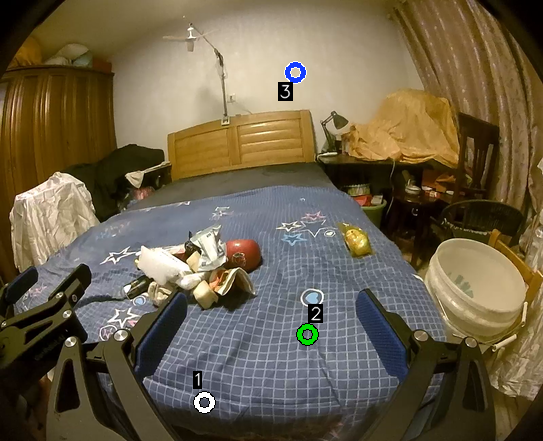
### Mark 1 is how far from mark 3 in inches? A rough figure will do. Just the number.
90

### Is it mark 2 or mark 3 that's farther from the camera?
mark 3

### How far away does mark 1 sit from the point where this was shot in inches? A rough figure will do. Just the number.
7

